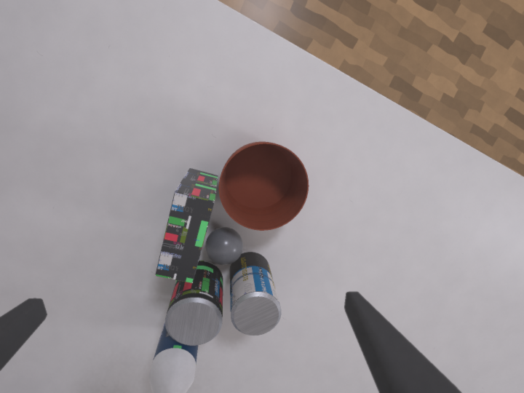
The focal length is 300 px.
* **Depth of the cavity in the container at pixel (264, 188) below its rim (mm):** 72
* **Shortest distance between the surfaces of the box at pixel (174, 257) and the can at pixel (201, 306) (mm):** 41
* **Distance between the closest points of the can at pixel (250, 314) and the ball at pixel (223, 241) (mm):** 8
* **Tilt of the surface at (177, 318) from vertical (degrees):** 90
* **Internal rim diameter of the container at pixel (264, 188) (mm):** 114
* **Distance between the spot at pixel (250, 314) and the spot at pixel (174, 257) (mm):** 128
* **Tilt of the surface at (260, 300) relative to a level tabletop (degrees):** 1
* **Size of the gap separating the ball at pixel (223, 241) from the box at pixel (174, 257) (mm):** 7
